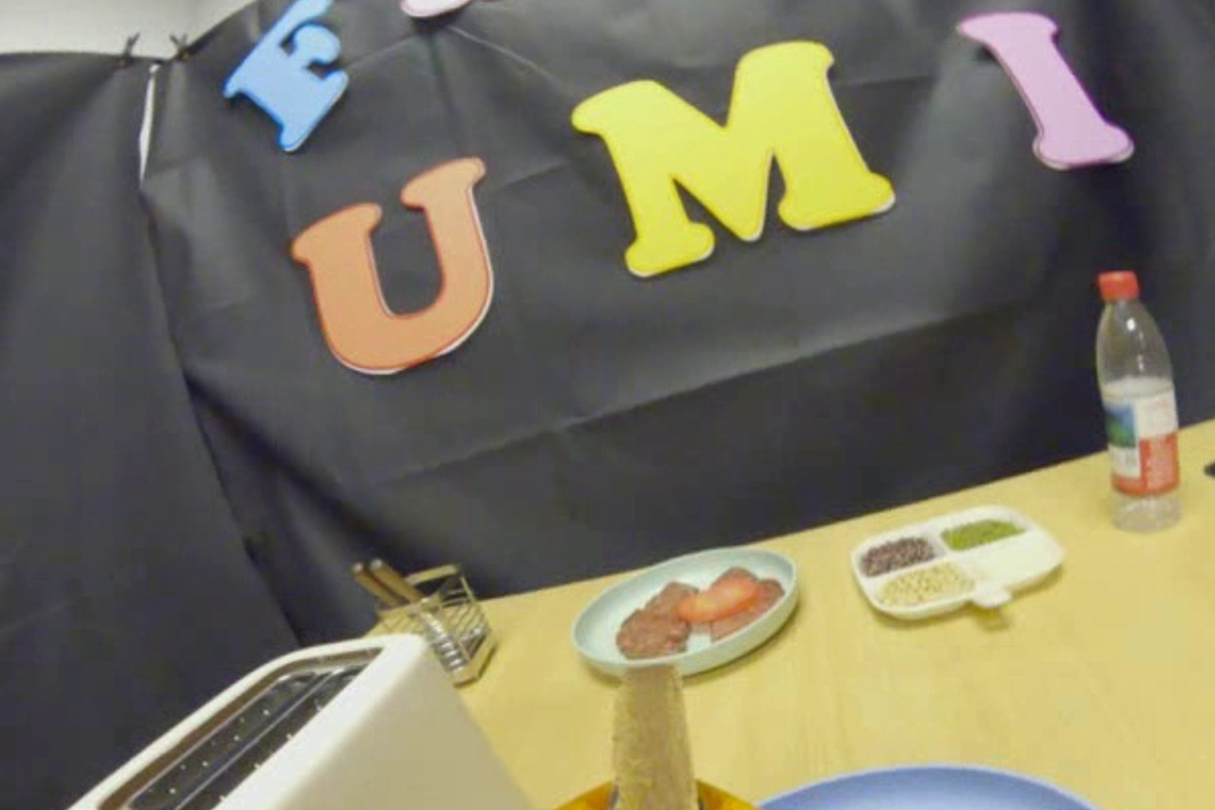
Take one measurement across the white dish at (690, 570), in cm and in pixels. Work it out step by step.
Physical span ≈ 20.1 cm
Edges: (578, 652), (796, 579)
Apparent span = √((796 − 578)² + (652 − 579)²) = 230 px
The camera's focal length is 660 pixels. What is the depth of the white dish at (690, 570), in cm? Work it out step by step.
Distance from the camera = focal length × physical span ÷ apparent span = 660 × 20.1 ÷ 230 = 57.7 cm
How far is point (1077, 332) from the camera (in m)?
0.733
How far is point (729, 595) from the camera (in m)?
0.547
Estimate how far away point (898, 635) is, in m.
0.444
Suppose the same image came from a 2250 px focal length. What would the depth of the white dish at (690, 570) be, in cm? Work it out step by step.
Distance from the camera = focal length × physical span ÷ apparent span = 2250 × 20.1 ÷ 230 = 196.6 cm
